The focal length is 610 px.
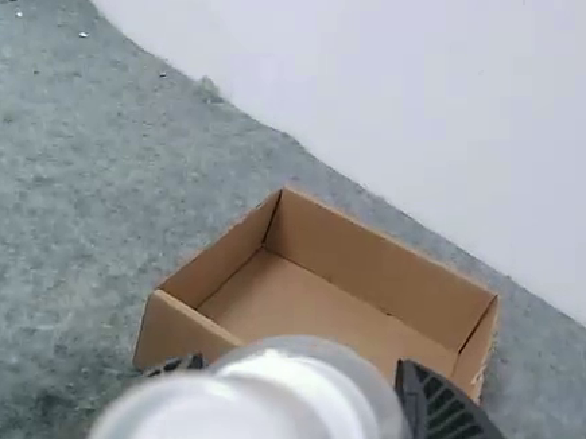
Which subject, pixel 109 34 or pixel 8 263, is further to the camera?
pixel 109 34

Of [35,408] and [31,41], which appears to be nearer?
[35,408]

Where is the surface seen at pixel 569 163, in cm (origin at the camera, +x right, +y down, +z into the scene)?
(20.9, -4.2, 46.7)

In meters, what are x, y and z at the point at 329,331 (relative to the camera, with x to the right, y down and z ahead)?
(0.021, 0.066, 0.352)

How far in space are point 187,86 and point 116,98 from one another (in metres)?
0.079

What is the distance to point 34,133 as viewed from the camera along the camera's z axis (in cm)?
42.1

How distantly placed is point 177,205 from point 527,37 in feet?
0.940

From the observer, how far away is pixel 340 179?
0.505m

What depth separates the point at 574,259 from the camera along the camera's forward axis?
47.6 cm

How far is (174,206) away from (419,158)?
0.211m

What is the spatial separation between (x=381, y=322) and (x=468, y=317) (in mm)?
51

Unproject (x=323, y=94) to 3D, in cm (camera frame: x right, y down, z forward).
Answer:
(2.7, -10.7, 53.1)

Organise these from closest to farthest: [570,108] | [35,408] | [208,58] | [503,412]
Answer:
[35,408] → [503,412] → [570,108] → [208,58]

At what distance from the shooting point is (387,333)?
0.367 m

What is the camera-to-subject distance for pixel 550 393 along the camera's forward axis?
0.370 m

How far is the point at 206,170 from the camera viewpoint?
1.472 feet

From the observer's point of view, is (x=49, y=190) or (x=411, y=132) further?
(x=411, y=132)

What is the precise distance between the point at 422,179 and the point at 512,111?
85 millimetres

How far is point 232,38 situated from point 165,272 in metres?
0.302

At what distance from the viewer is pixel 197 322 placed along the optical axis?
0.864 feet

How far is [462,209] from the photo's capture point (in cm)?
49.6

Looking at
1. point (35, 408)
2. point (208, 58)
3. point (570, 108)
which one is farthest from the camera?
point (208, 58)

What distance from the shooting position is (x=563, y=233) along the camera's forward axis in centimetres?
47.5
